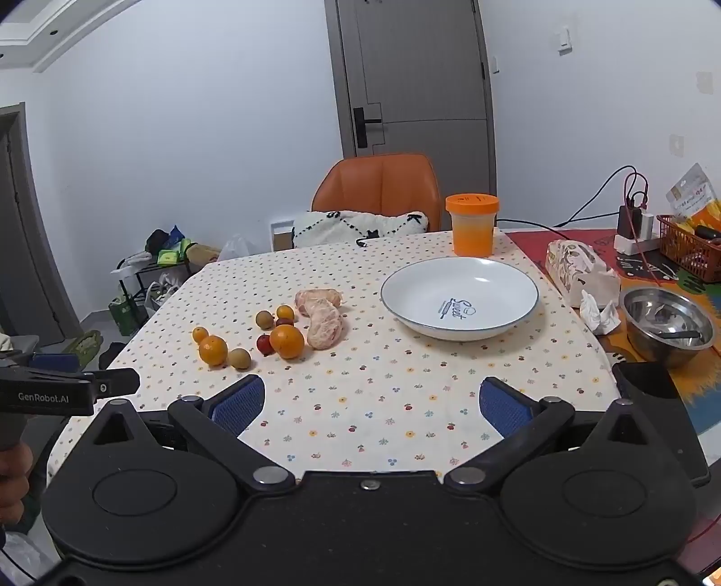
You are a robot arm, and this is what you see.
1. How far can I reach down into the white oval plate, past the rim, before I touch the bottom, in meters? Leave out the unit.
0.03
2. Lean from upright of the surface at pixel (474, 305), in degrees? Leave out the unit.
87
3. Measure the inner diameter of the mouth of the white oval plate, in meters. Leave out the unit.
0.19
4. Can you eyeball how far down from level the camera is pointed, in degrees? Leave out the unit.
27
